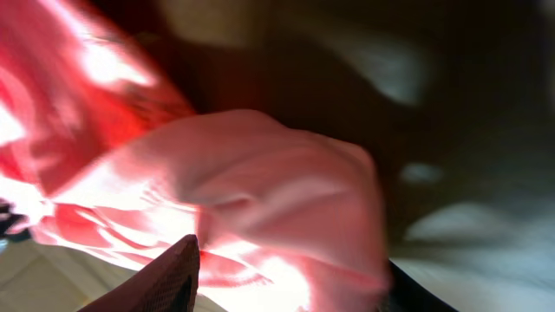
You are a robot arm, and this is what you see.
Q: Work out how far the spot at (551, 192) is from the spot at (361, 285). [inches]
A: 1.8in
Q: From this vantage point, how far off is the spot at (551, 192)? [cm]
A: 5.7cm
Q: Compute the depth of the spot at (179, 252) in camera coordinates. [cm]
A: 7.8cm
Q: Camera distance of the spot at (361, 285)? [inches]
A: 2.8in
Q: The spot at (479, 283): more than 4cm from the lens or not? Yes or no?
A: yes
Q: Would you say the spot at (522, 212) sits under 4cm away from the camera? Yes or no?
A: no
